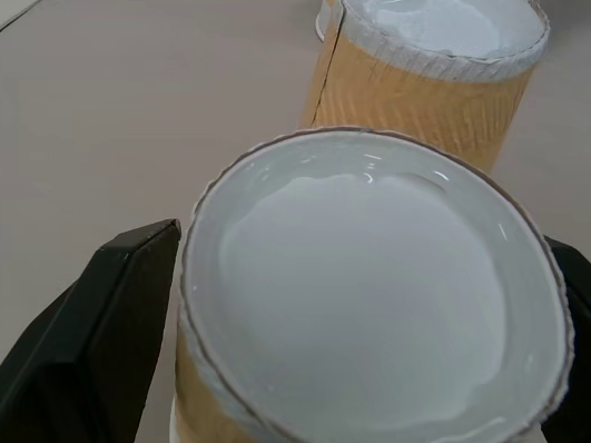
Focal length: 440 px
(1) closer one? the point at [476, 100] / the point at [319, 297]
Solution: the point at [319, 297]
(2) closer one? the point at [344, 279] / the point at [337, 92]
Solution: the point at [344, 279]
(3) what is distance of the point at [227, 253] to the camera
Solution: approx. 0.061 meters
(4) Can you tell how far the point at [365, 150] is from the camera?
Solution: approx. 0.071 meters
(5) From the camera's point of view, is the point at [434, 376] more than 0.028 meters away? Answer yes or no.
Solution: yes
(6) In the actual world, the point at [227, 253] is how far from the point at [344, 279]?
Solution: approx. 0.017 meters
